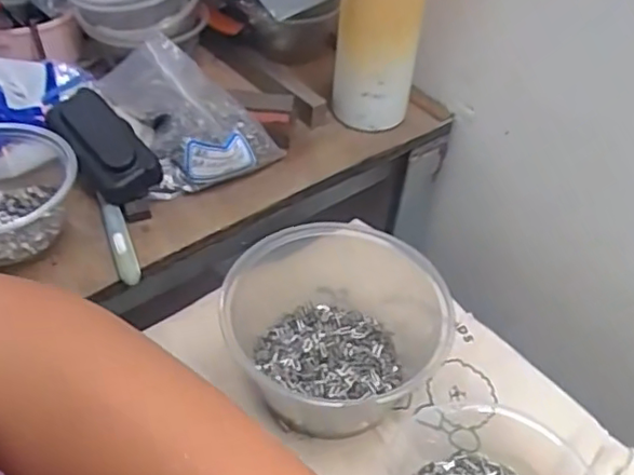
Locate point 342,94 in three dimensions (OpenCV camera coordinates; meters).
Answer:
(0.024, -0.131, 0.593)

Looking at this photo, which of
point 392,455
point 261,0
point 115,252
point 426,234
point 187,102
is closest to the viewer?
point 392,455

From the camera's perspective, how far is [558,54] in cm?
54.7

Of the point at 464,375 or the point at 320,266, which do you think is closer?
the point at 464,375

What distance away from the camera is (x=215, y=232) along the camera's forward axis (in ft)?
1.653

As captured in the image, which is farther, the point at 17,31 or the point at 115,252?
the point at 17,31

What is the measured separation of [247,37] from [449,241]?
287 mm

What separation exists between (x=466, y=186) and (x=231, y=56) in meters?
0.267

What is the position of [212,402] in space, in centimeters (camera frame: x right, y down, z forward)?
(-3.8, 6.0, 23.7)

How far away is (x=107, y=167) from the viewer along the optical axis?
48.4 centimetres

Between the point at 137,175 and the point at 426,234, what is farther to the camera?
the point at 426,234

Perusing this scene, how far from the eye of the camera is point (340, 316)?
475 mm

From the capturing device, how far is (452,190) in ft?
2.141

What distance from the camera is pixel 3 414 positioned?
22.4 centimetres

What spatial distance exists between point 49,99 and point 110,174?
0.125m

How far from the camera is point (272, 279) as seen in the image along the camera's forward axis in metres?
0.532

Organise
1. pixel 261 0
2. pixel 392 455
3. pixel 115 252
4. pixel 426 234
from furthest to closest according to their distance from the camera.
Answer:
pixel 426 234 > pixel 261 0 > pixel 115 252 > pixel 392 455

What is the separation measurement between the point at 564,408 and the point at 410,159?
0.267 meters

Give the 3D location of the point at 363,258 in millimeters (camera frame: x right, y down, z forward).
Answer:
(37, 17, 511)

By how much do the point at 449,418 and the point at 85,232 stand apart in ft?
0.954

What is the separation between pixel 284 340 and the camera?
0.451m

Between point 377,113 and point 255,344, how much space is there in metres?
0.252

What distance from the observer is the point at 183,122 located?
52.4cm
